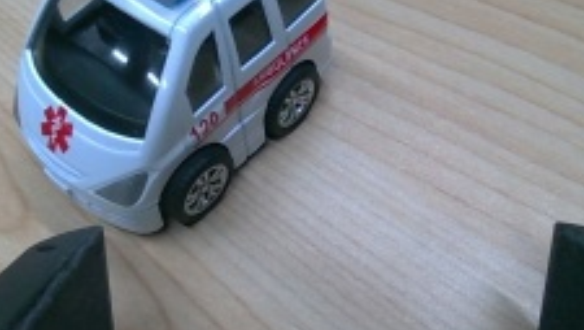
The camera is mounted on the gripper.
the depth at the small white toy ambulance at x=167, y=61? Don't use digits.
nine centimetres

Give me the depth of the spot at x=489, y=66. Don't use digits.
fourteen centimetres

How far is the spot at x=182, y=261 from where the picture was taken? Don't use digits.
eleven centimetres

